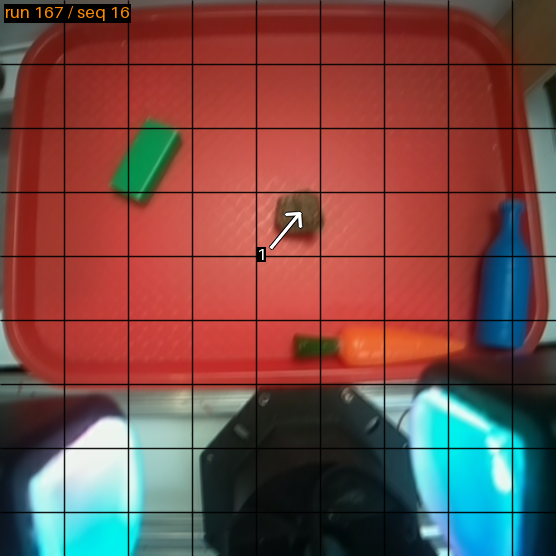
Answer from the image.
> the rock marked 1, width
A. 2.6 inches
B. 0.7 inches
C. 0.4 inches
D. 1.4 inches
D
